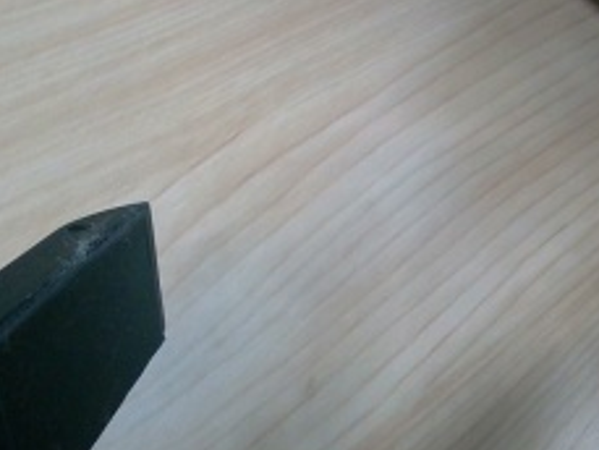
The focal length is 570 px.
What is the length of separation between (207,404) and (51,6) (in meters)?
0.143

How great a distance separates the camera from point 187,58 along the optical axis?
0.182 m

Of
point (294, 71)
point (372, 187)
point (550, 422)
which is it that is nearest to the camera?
point (550, 422)

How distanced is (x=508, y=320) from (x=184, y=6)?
143mm

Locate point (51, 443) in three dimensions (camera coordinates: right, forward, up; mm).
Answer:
(-28, 70, -25)

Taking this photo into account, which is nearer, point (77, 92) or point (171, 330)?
point (171, 330)

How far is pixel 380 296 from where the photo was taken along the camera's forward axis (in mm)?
140

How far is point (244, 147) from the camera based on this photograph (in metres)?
0.164

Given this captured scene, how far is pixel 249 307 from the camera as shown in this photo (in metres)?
0.142

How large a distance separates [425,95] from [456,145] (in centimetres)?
2.0

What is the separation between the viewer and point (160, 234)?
153mm

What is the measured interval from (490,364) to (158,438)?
0.076 m

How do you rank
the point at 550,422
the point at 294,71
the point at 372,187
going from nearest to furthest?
1. the point at 550,422
2. the point at 372,187
3. the point at 294,71

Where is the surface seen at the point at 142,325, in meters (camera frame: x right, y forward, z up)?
(-0.023, 0.089, -0.015)

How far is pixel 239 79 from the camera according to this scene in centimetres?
17.6

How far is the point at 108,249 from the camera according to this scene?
0.264ft

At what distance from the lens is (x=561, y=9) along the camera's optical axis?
7.08 inches

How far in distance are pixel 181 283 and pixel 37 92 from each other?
80 mm

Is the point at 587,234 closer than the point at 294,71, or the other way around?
the point at 587,234

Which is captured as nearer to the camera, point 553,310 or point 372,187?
point 553,310

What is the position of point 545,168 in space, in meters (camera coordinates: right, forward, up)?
(0.069, 0.152, 0.016)

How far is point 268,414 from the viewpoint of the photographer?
0.130 metres

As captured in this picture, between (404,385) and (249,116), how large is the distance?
0.289 feet
